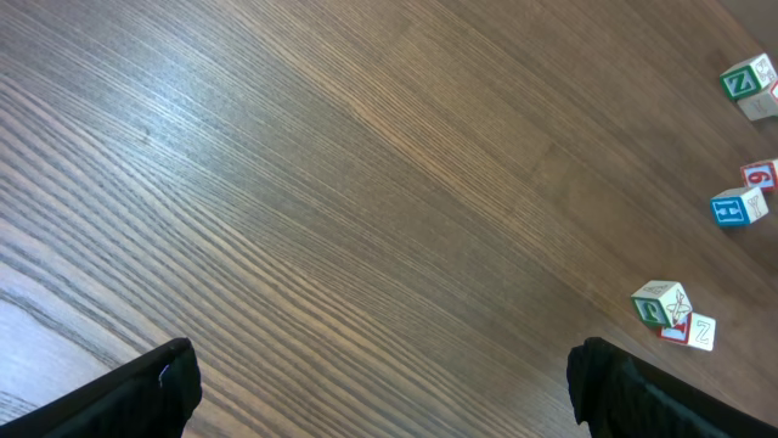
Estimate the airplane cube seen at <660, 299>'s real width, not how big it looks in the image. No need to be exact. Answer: about 0.04 m
